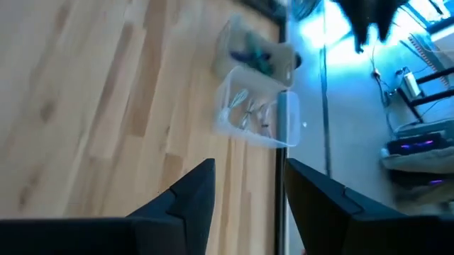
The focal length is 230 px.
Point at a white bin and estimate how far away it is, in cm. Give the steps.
Position in the image: (265, 89)
Edge pixels: (216, 94), (300, 125)
Apparent size = sqrt((300 - 216)^2 + (125 - 94)^2) = 90 px
Actual size: about 20.8 cm
Distance = focal length * actual size / apparent size = 230 * 20.8 / 90 = 53.2 cm
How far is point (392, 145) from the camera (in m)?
2.495
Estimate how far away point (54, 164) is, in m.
0.343
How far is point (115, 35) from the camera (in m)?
0.441
